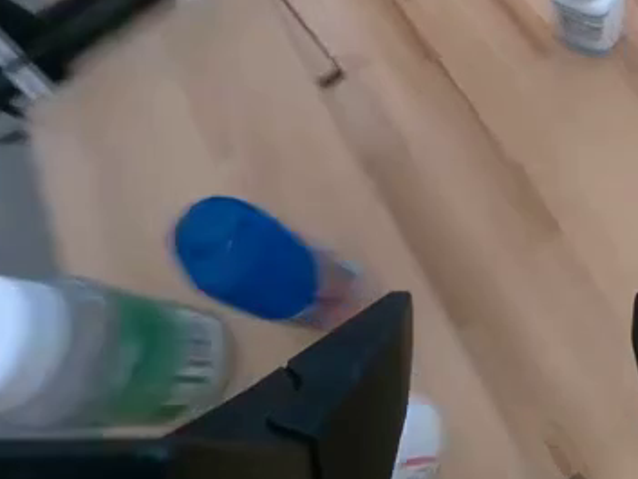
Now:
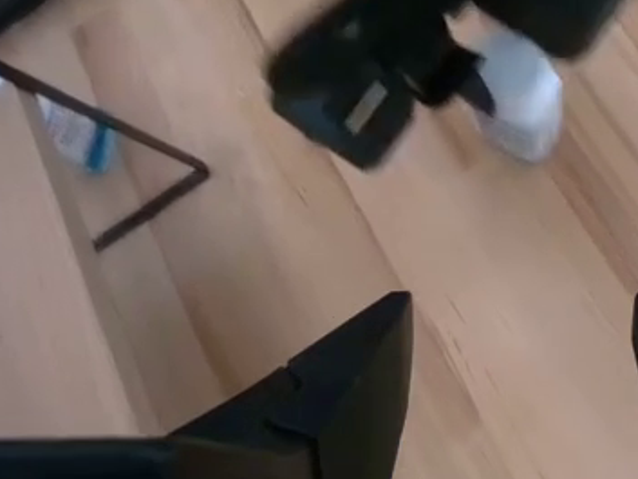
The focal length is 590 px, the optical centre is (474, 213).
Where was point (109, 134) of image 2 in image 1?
hidden
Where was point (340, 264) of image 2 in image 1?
[448, 131]
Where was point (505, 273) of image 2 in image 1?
[577, 128]
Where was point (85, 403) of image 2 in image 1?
[314, 140]
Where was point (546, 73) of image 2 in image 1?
out of view
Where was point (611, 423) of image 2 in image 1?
out of view
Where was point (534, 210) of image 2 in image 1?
[597, 83]
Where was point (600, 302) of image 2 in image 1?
out of view
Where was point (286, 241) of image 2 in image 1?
[405, 118]
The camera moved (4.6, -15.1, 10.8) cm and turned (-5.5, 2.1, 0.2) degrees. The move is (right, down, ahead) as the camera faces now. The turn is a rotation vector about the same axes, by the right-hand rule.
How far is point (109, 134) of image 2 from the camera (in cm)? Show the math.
Same point in image 1: hidden, so can't triangulate
Estimated depth ≈ 44.1 cm
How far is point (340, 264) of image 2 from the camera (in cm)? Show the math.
Same point in image 1: (448, 131)
Lens distortion: small
Corrected for the turn = (448, 131) rotated by (5.5, -2.1, -0.2) degrees = (425, 72)
Shift in y = 72 − 264 = -192 px
Pixels from centre = 72 − 213 = -141 px
Depth = (focal length × move down − pixels from centre × move ahead) / shift = (590 × (-15.1) − (-141) × 10.8) / (-192) = (-8909 − (-1522.8)) / (-192) = -7386.2 / (-192) = 38.5 cm
